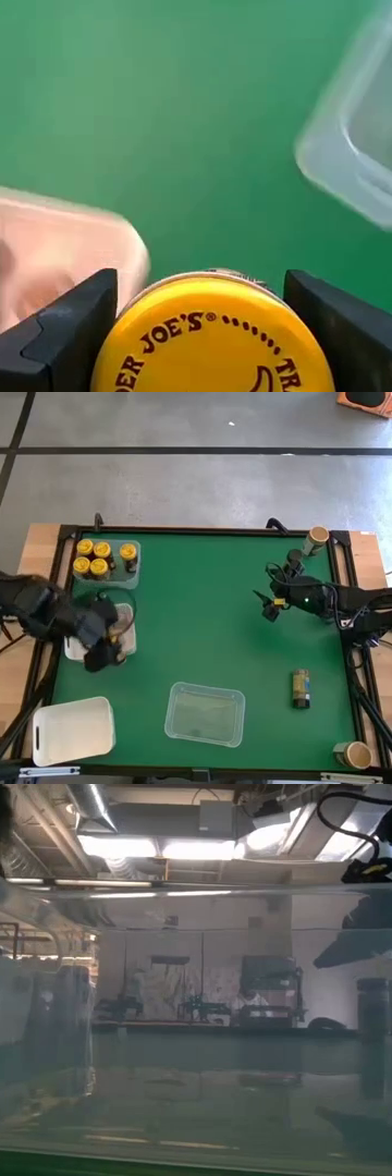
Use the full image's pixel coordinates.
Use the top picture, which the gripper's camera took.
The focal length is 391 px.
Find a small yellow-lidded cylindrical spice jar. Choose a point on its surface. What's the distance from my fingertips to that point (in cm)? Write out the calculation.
Where the fingertips would meet: pixel (191, 288), depth: about 11.0 cm
Small yellow-lidded cylindrical spice jar: pixel (211, 359), depth: about 7.3 cm
Forward = object depth - fingertip depth = 7.3 - 11.0 = -3.7 cm
Right of the fingertips: about 0.0 cm
Down from the fingertips: about 0.7 cm
Total distance = sqrt(forward^2 + right^2 + down^2) = sqrt((-3.7)^2 + 0.0^2 + 0.7^2) = 3.8 cm
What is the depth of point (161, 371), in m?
0.073
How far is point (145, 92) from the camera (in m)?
0.323
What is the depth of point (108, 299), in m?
0.090
